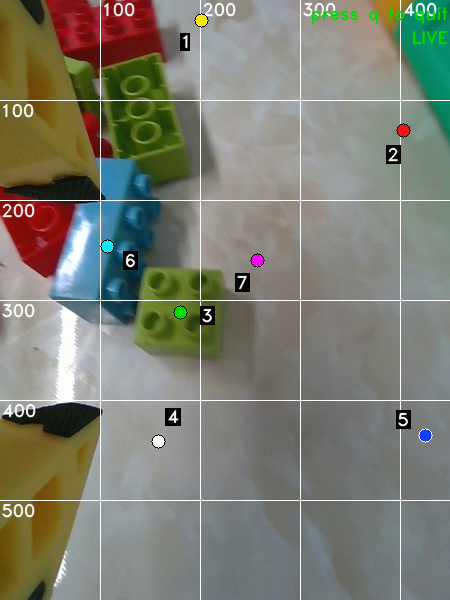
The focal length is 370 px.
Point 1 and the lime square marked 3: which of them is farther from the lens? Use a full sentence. Between the lime square marked 3 and point 1, the one that lies farther from the camera is point 1.
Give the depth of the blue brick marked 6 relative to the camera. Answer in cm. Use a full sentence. The blue brick marked 6 has a depth from the camera of 14.0 centimeters.
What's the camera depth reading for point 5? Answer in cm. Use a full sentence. Judging by eye, point 5 is 13.4 centimeters from the camera.
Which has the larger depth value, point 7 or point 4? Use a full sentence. Of point 7 and point 4, the one sitting further away is point 7.
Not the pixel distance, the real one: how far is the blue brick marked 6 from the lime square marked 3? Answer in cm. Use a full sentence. A straight line from the blue brick marked 6 to the lime square marked 3 would be 3.7 centimeters long.
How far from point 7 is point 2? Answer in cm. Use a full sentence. A straight line from point 2 to point 7 would be 10.1 centimeters long.
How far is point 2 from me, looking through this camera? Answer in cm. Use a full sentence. The camera depth at point 2 is 18.1 centimeters.
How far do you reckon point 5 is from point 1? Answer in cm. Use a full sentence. The Euclidean distance from point 5 to point 1 measures 25.6 centimeters.
